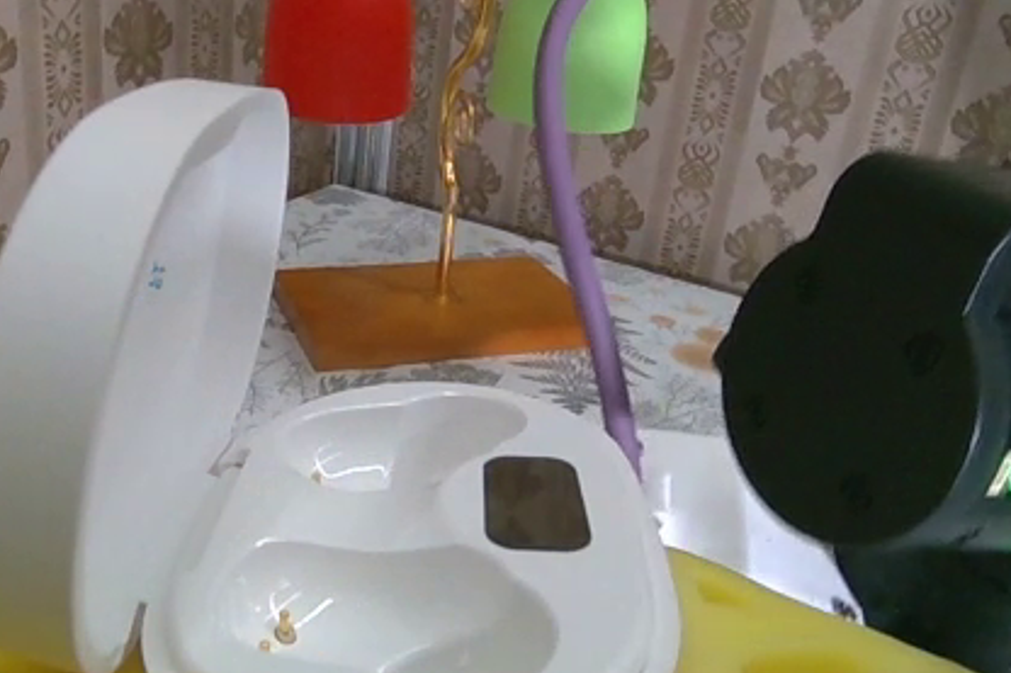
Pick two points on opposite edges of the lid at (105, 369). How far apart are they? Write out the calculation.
Physical span ≈ 4.2 cm
Opposite edges: (12, 652), (202, 81)
Span in the image = √((202 - 12)² + (652 - 81)²) = 602 px
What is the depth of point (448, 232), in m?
0.643
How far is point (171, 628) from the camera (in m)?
0.065
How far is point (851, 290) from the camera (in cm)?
16.7
